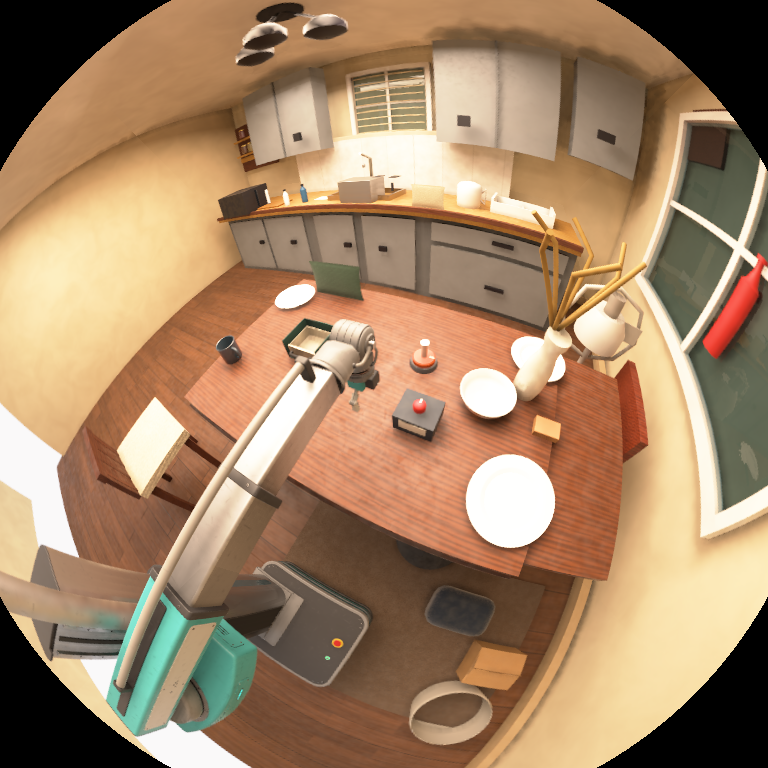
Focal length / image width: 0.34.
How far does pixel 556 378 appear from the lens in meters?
0.812

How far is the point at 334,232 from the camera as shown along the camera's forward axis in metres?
2.371

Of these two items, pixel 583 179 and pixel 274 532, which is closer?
pixel 274 532

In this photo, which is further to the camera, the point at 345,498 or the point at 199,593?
the point at 345,498

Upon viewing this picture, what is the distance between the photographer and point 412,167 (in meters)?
2.059

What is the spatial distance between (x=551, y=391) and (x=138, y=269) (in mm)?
4310

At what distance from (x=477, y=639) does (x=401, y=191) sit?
3.416 metres

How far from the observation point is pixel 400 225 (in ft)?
6.672

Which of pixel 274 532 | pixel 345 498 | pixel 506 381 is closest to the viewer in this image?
pixel 345 498

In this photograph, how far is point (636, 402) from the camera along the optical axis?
0.744 m

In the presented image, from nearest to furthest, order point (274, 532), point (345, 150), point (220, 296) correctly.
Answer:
1. point (274, 532)
2. point (345, 150)
3. point (220, 296)

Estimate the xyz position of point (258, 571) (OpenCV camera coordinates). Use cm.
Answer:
(-58.4, 87.2, 91.7)

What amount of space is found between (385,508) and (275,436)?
0.401m

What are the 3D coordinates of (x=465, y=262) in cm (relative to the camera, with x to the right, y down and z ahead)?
(70.0, -104.4, 203.9)

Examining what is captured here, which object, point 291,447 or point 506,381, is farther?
point 506,381

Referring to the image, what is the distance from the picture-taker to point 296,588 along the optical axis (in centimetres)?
89.2

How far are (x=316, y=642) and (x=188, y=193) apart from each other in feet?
15.668

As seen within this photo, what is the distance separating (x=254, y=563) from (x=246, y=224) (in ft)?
12.036

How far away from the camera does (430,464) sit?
0.689m

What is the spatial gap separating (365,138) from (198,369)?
2.955 m

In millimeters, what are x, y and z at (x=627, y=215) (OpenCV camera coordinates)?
(2364, -1636, 1396)

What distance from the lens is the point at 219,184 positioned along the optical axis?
2643mm

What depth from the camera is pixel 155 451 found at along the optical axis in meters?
1.063
